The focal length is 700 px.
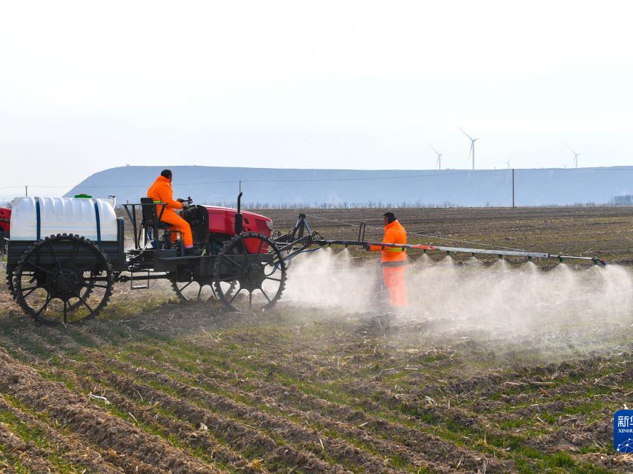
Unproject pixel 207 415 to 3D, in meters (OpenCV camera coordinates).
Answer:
(-1.00, 1.65, 6.44)

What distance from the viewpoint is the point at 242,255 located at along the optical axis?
1192 cm

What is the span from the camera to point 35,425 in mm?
6161

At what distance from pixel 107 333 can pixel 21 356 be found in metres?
1.61

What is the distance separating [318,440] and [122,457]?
1613 mm

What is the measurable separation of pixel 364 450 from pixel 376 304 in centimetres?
717

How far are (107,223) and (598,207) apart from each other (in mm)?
63714

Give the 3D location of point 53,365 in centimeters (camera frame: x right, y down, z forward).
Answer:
(-308, 151, 820)

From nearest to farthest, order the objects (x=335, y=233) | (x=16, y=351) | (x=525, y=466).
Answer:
(x=525, y=466) → (x=16, y=351) → (x=335, y=233)

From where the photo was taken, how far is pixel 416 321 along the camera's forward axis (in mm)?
11109

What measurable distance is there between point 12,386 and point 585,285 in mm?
11632

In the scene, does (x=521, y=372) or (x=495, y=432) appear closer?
(x=495, y=432)

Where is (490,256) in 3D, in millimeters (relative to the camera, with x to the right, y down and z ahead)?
(5046, 568, 20352)

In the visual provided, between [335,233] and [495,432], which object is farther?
[335,233]

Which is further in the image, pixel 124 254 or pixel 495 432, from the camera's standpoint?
pixel 124 254

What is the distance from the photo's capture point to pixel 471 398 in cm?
718

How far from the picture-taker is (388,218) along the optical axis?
13389 millimetres

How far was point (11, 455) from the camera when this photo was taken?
18.2ft

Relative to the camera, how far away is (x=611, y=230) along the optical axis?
96.4 feet

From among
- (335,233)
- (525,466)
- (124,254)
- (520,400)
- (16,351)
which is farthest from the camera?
(335,233)

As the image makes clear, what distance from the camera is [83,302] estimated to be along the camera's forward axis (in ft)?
35.1

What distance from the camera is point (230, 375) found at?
7851 millimetres

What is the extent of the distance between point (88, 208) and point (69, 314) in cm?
187
